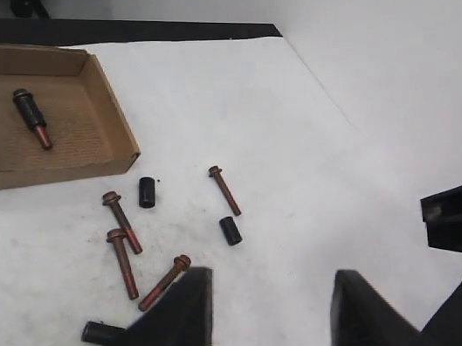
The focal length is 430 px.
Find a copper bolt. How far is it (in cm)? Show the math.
Location: (182, 262)
Edges: (139, 307), (187, 257)
Span in the image = √((187 - 139)² + (307 - 257)²) = 69 px
Real span ≈ 7.2 cm
Distance = focal length · real span / span in the image = 430 · 7.2 / 69 = 44.9 cm
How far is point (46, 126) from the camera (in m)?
0.485
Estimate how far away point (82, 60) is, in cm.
52.9
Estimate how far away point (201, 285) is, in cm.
10.1
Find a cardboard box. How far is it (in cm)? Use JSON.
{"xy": [89, 132], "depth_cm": 51.2}
